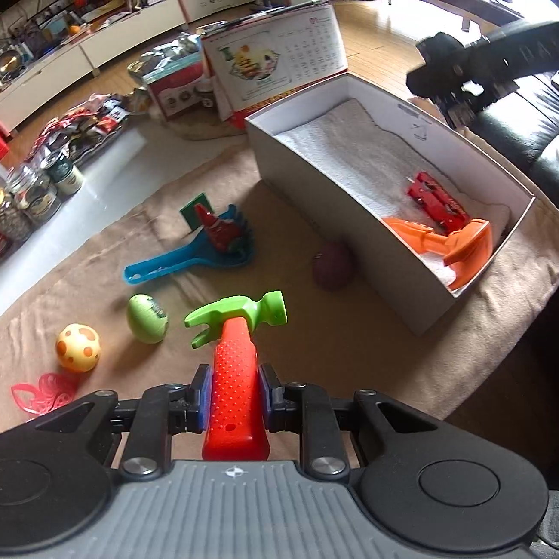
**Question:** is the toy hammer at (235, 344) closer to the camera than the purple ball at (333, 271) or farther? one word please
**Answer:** Closer.

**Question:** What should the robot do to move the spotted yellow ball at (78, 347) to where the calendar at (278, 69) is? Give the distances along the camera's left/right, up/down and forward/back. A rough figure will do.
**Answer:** Right by 26 centimetres, up by 42 centimetres, forward by 4 centimetres.

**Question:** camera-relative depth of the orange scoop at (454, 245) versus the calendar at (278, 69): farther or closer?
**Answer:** Closer.

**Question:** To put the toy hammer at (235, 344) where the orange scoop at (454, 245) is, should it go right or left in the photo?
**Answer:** Right.

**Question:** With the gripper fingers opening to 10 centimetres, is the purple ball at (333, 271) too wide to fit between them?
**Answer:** No.

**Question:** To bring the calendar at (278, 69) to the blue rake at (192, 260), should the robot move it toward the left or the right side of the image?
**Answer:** Left.

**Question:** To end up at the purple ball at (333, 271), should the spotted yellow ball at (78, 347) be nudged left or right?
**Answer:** Right.

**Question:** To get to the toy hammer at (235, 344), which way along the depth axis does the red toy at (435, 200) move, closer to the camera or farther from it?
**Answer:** Closer.

